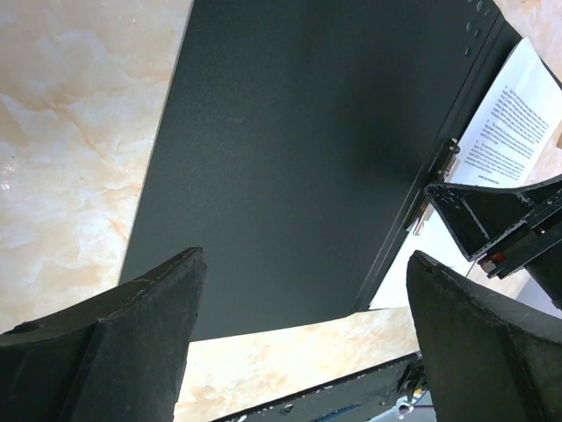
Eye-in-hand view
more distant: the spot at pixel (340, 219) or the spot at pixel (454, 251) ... The spot at pixel (454, 251)
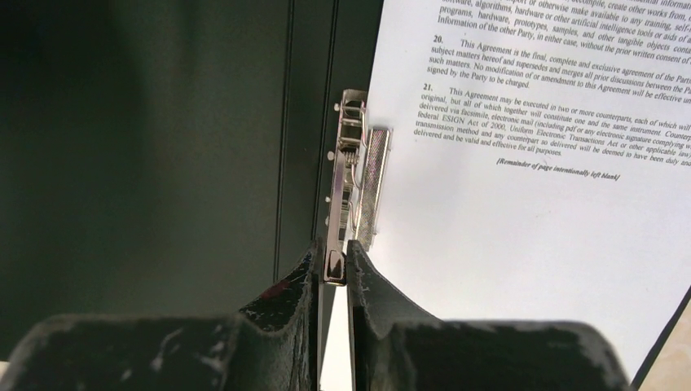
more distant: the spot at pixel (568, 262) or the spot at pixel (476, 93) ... The spot at pixel (568, 262)
